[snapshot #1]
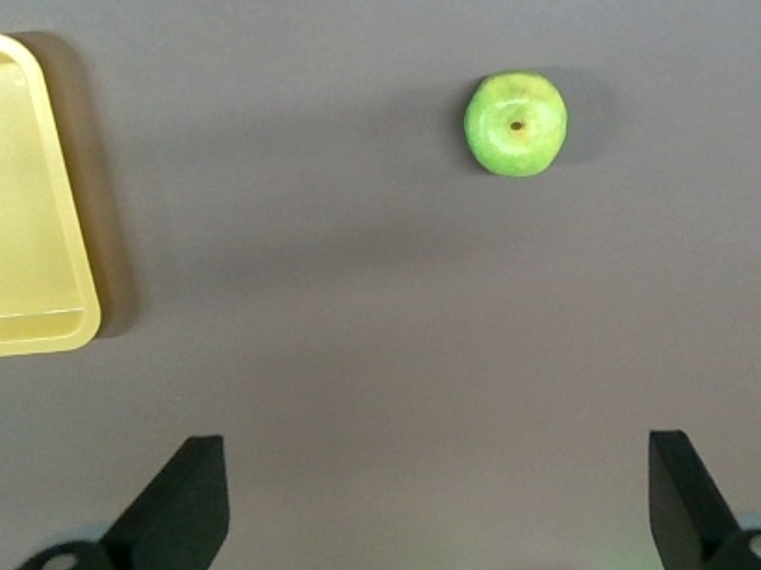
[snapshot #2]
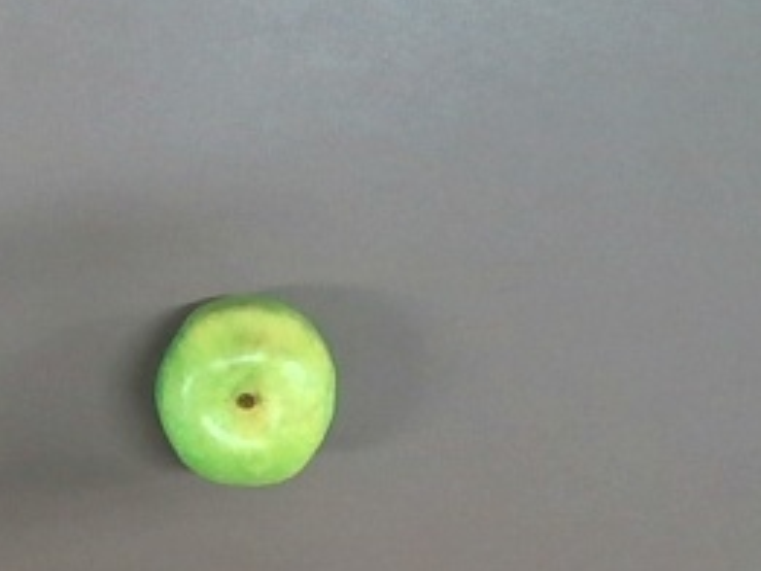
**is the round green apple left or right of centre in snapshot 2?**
Left.

